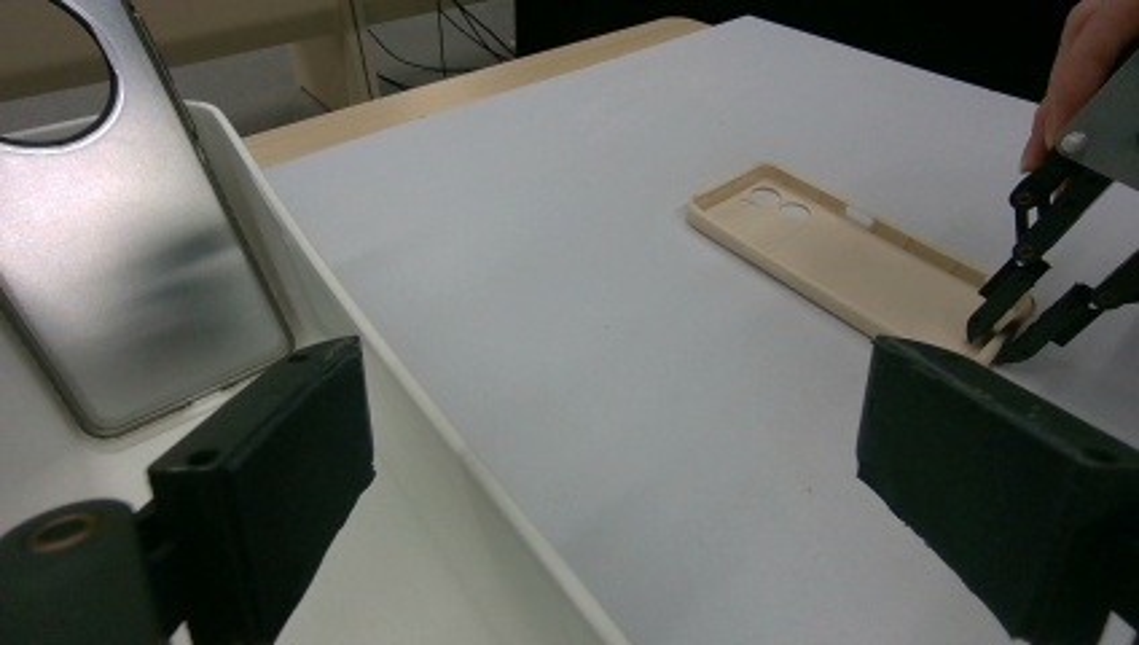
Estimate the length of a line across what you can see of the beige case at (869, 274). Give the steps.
Actual size ≈ 17.0 cm
Edges: (711, 191), (1001, 343)
Size in the image = √((1001 - 711)² + (343 - 191)²) = 327 px
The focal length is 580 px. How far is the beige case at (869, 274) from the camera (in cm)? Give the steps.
Depth = focal length · actual size / size in the image = 580 · 17.0 / 327 = 30.2 cm
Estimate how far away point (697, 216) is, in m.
0.336
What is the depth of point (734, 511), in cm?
21.1
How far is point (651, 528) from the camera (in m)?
0.205
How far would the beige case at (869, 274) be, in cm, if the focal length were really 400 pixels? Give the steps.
Depth = focal length · actual size / size in the image = 400 · 17.0 / 327 = 20.8 cm
